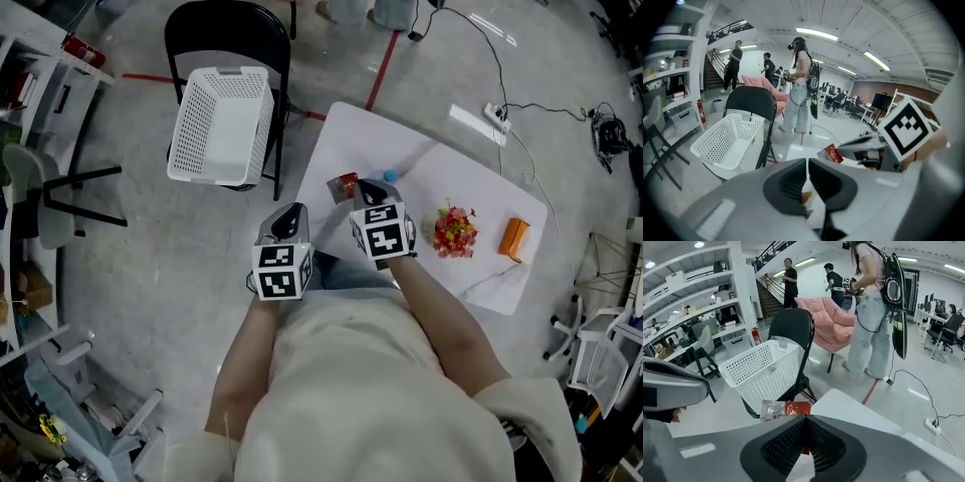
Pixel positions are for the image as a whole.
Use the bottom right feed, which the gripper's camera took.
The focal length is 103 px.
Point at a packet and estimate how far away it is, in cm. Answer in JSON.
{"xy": [791, 408], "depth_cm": 10.8}
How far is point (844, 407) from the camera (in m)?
0.415
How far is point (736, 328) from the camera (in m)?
1.361
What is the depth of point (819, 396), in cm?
100.8
